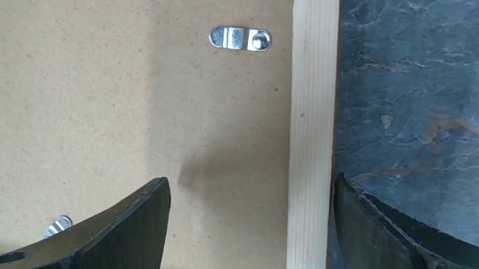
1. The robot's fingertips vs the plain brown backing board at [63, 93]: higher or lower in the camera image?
lower
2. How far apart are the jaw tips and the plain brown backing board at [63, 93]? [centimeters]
about 9 centimetres
